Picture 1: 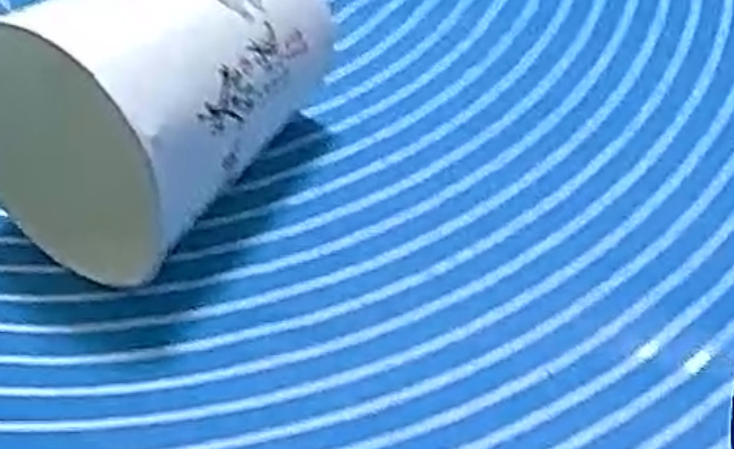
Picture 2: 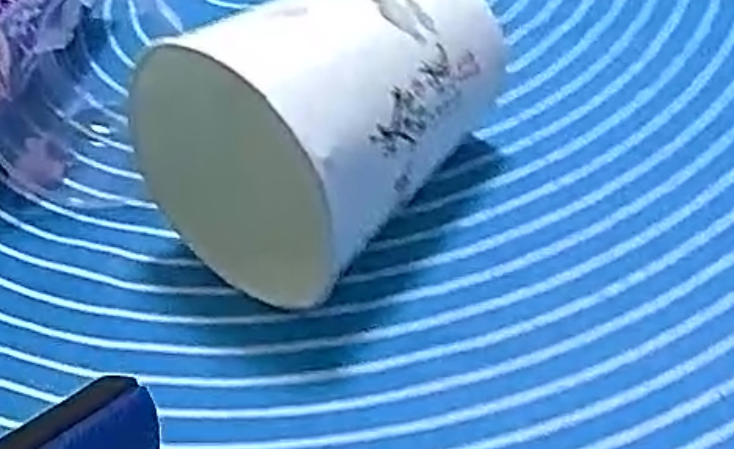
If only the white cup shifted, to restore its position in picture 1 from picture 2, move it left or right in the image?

left

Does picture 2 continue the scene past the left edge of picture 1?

yes

